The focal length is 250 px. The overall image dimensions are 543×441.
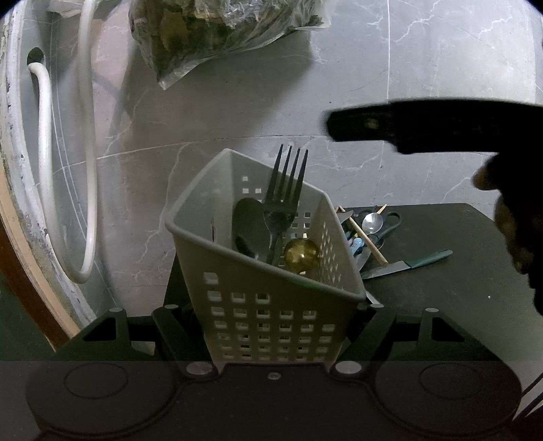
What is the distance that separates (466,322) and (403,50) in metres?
0.464

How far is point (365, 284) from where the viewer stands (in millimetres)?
308

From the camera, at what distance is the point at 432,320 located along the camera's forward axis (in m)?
0.079

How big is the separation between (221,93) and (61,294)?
1.517 feet

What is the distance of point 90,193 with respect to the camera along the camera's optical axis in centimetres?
34.4

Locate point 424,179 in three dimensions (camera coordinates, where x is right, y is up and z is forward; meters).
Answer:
(0.332, 0.125, 0.491)

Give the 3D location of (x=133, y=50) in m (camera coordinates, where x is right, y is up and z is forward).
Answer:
(-0.227, 0.296, 0.276)

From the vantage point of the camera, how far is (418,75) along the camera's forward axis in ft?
1.191

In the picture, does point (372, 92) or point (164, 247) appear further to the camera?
point (164, 247)

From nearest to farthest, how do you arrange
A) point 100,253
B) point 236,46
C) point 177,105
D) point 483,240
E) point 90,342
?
point 90,342
point 236,46
point 177,105
point 483,240
point 100,253

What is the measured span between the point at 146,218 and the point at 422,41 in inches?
25.32

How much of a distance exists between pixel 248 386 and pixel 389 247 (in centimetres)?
37.5

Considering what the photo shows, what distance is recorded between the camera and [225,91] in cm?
34.9

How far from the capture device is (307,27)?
10.38 inches

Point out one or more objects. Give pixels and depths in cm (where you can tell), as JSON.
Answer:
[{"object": "dark desk", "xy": [441, 288], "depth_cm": 29.2}, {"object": "loose utensils", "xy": [370, 237], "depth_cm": 38.7}, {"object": "grey plastic holed basket", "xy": [272, 271]}]

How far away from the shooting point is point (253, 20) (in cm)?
19.9

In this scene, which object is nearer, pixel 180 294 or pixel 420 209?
pixel 180 294

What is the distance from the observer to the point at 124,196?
40.7cm
